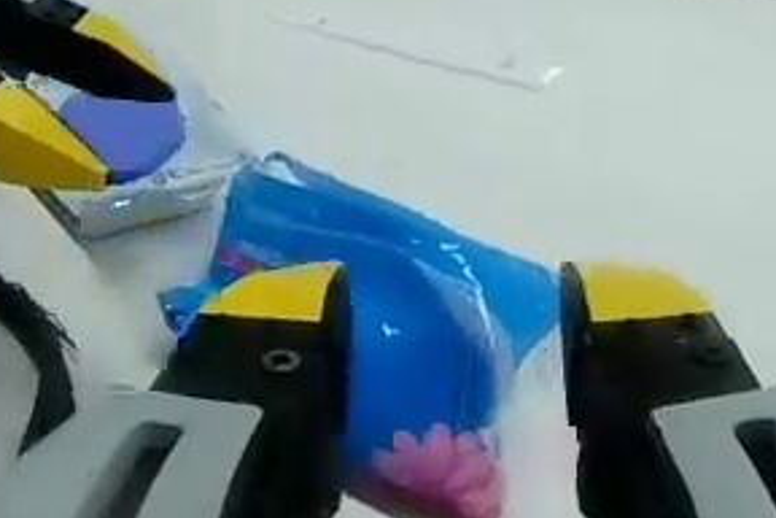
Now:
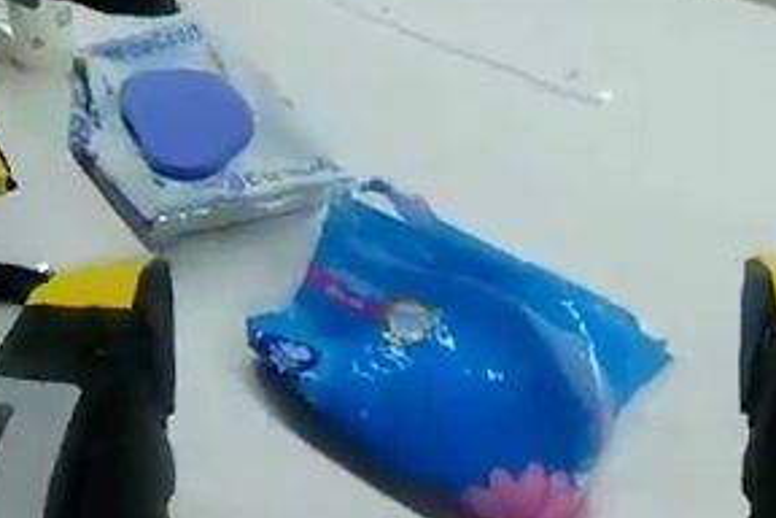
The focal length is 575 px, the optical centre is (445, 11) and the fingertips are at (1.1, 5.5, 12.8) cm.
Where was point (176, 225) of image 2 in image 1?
[103, 219]
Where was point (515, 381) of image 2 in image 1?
[412, 335]
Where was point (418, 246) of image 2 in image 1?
[309, 206]
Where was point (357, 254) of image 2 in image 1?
[255, 223]
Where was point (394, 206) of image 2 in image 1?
[292, 173]
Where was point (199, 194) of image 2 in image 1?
[125, 191]
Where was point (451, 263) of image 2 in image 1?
[343, 220]
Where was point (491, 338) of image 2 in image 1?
[385, 293]
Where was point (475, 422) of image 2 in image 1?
[377, 381]
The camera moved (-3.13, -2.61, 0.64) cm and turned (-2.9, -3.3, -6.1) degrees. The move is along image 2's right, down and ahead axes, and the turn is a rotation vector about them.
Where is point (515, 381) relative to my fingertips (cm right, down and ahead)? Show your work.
Same point in image 1: (412, 335)
Lens distortion: too large to triangulate
Depth ~ 14.5 cm
Right of the camera ~ 2.1 cm
Down from the camera ~ 11.1 cm
From the fingertips = (right, down, depth) - fingertips = (2.1, 11.1, 14.5) - (1.1, 5.5, 12.8) = (1.0, 5.6, 1.7) cm
Between the fingers? no
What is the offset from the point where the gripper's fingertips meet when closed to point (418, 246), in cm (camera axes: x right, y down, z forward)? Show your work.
Same point in image 1: (309, 206)
Lens distortion: too large to triangulate
Depth ~ 18.0 cm
Right of the camera ~ -0.9 cm
Down from the camera ~ 7.8 cm
From the fingertips = (right, down, depth) - fingertips = (-0.9, 7.8, 18.0) - (1.1, 5.5, 12.8) = (-2.0, 2.3, 5.2) cm
Between the fingers? no
